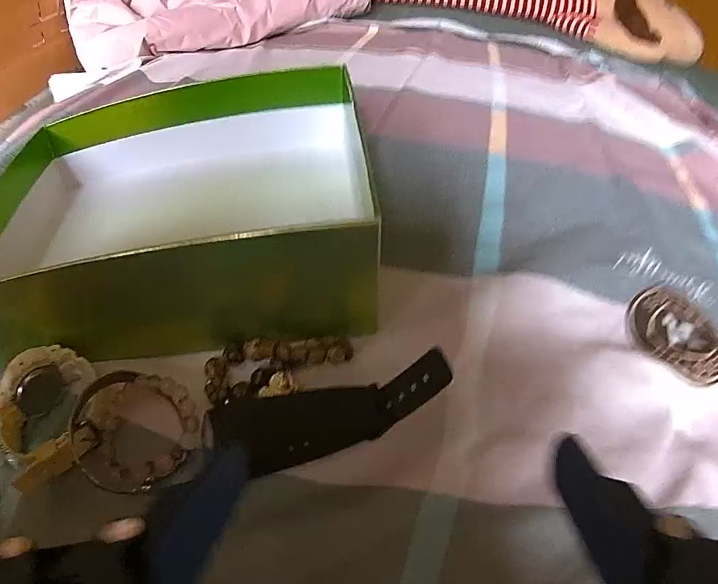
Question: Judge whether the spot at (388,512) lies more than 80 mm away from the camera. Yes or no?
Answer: Yes

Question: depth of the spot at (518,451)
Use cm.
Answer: Approximately 17.1 cm.

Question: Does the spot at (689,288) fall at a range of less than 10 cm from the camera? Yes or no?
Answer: No

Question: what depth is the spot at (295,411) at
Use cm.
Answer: It's about 15.9 cm away.

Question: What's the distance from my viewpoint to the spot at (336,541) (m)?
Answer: I'd estimate 0.149 m.

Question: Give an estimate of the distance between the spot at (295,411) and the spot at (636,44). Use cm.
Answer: Straight line: 97.5 cm.

